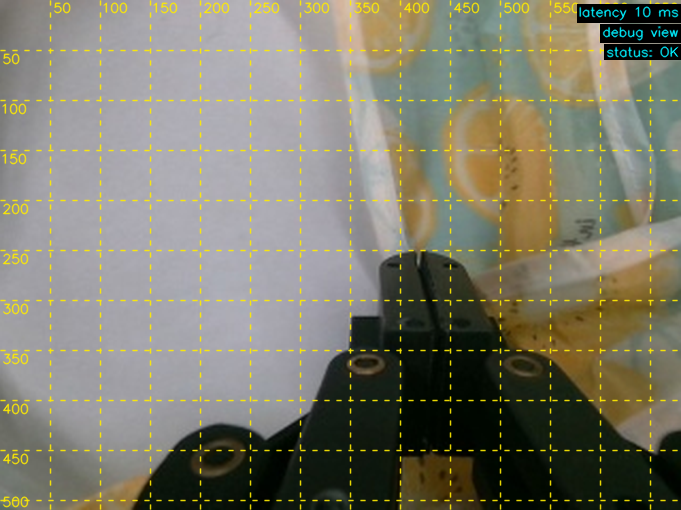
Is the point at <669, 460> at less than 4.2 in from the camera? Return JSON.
{"answer": true}
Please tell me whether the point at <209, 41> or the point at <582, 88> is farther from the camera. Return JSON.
{"answer": "point at <209, 41>"}
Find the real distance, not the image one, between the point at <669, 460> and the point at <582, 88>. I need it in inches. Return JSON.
{"answer_in": 3.4}
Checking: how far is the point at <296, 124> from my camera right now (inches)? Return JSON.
{"answer_in": 5.2}
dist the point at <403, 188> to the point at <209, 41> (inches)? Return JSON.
{"answer_in": 3.2}
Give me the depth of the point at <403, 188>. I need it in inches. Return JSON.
{"answer_in": 4.2}
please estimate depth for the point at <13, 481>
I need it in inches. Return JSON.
{"answer_in": 3.4}
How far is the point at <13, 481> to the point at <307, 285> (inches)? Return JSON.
{"answer_in": 2.6}
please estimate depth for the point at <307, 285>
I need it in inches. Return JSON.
{"answer_in": 4.5}
